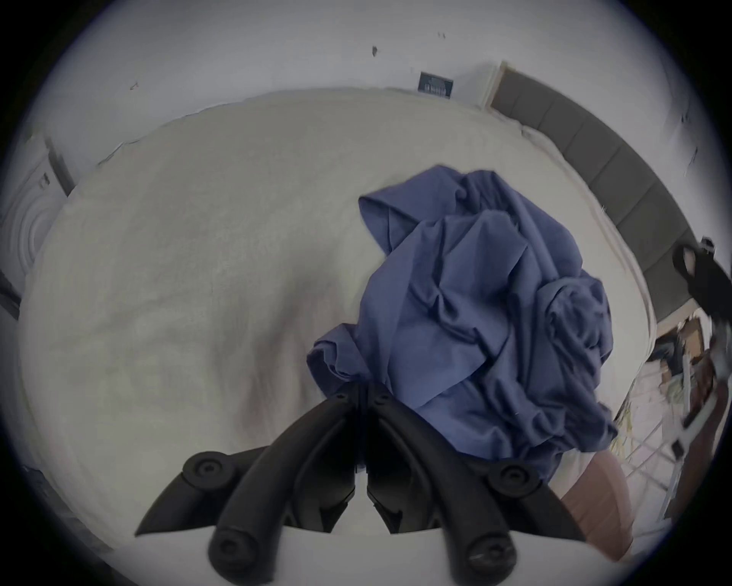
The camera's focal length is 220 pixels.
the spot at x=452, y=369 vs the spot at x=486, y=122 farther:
the spot at x=486, y=122
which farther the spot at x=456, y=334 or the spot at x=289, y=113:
the spot at x=289, y=113
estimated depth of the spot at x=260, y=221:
191 mm
